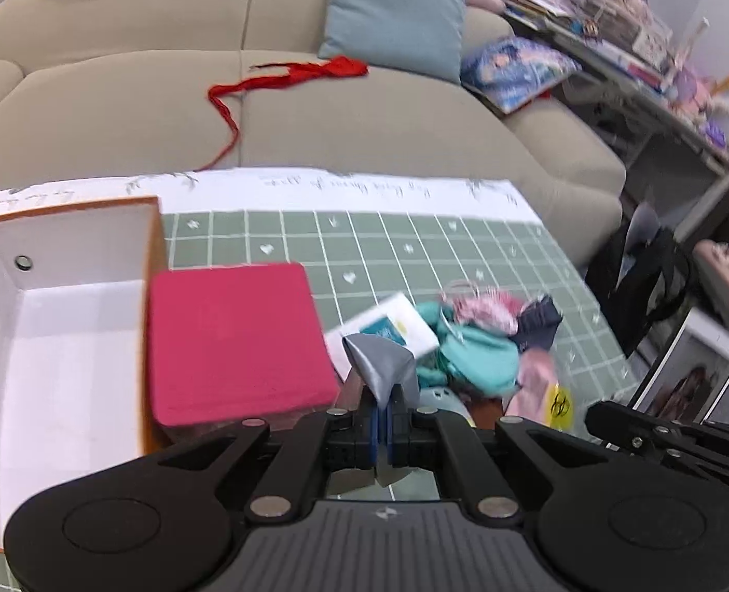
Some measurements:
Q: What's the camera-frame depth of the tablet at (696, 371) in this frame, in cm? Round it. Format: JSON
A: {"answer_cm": 30}
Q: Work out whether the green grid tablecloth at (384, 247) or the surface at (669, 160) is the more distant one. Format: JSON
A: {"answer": "surface at (669, 160)"}
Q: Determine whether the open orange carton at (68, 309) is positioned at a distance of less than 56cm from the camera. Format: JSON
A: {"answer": true}
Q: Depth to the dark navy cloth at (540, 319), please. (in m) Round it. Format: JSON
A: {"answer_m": 0.45}
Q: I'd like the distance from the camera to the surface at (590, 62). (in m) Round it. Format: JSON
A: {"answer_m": 0.91}
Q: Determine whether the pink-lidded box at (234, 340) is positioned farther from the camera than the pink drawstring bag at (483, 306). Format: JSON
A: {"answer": false}
